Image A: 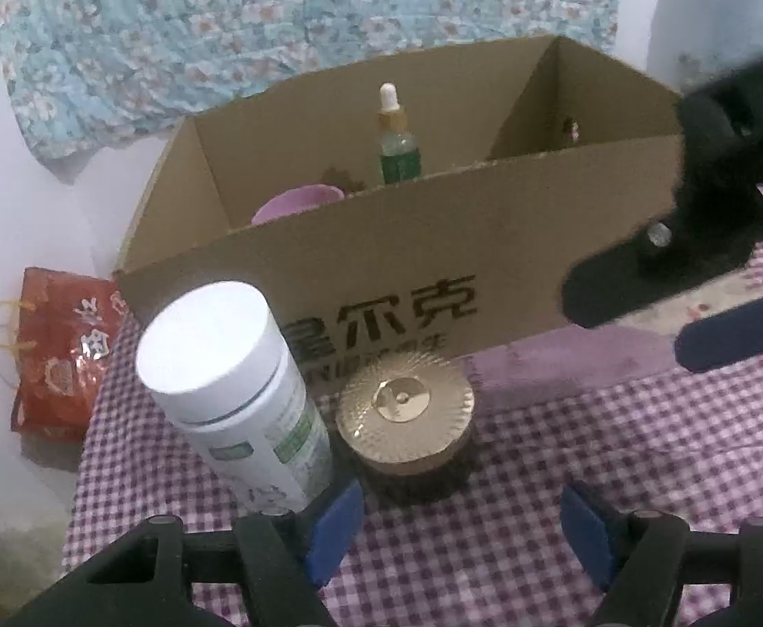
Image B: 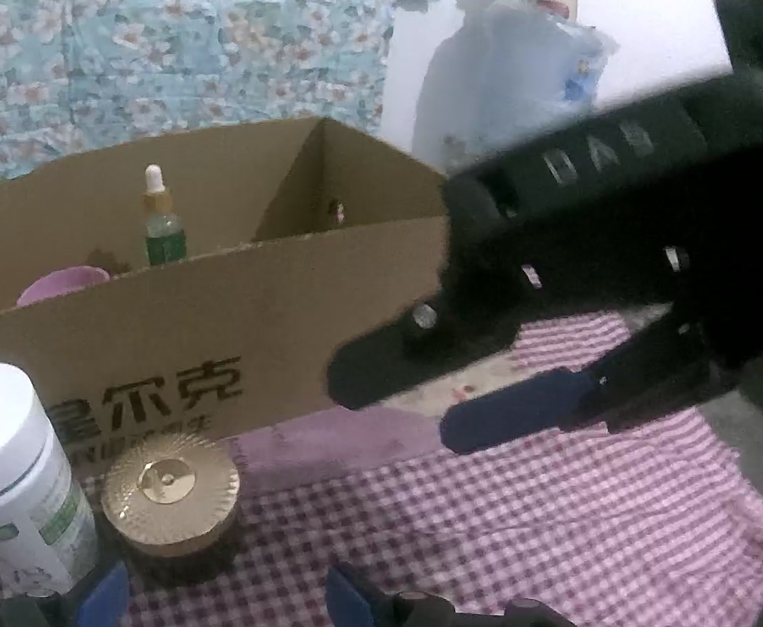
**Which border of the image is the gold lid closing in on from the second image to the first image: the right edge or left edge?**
right edge

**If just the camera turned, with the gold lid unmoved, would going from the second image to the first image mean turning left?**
yes

